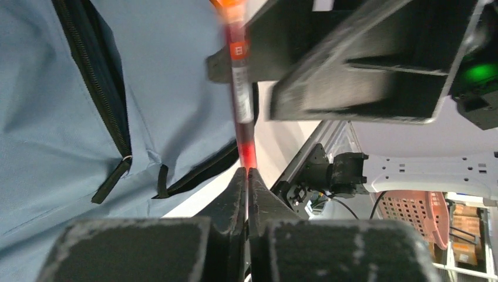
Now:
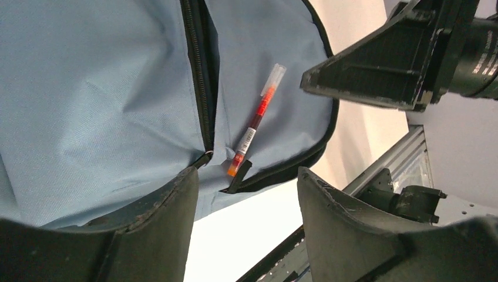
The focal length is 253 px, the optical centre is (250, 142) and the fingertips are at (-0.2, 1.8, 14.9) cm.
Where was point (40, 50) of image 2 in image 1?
out of view
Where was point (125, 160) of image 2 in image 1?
[20, 186]
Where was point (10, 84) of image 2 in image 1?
out of view
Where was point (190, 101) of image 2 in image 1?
[88, 107]
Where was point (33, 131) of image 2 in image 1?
out of view
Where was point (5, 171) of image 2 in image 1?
out of view
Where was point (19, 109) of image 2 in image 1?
out of view
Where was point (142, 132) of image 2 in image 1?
[38, 151]
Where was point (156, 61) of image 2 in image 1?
[33, 69]
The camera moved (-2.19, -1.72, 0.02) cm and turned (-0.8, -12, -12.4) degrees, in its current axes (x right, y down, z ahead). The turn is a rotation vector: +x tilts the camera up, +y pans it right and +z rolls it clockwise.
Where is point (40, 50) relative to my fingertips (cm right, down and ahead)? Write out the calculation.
In image 1: out of view, so can't triangulate
Depth by eye: about 16.9 cm
Right of the camera: about -14.2 cm
Down from the camera: about -6.2 cm
Offset = (right, down, depth) - fingertips = (-14.2, -6.2, 16.9) - (-0.2, 1.8, 14.9) = (-14.0, -8.0, 2.0) cm
If I closed now, would that point be between the fingertips? no
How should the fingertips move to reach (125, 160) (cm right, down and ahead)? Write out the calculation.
In image 1: (20, 186)
Lens distortion: small
With the camera's turn undone = (20, 186) rotated by (0.8, 12, 12.4) degrees = (99, 138)
Shift in x = 99 - 125 = -26 px
Pixels from centre = 99 - 250 = -151 px
Depth = (focal length * move right - pixels from centre * move ahead) / shift = (253 * (-2.19) - (-151) * 0.02) / (-26) = (-554.07 - (-3.02)) / (-26) = -551.05 / (-26) = 21.2 cm
Right of the camera = (x - centre x) * depth / focal length = (125 - 250) * 21.2 / 253 = -10.5 cm
Down from the camera = (y - centre y) * depth / focal length = (160 - 142) * 21.2 / 253 = 1.5 cm
Offset = (right, down, depth) - fingertips = (-10.5, 1.5, 21.2) - (-0.2, 1.8, 14.9) = (-10.3, -0.3, 6.3) cm
If I closed now, would that point be between the fingertips? no
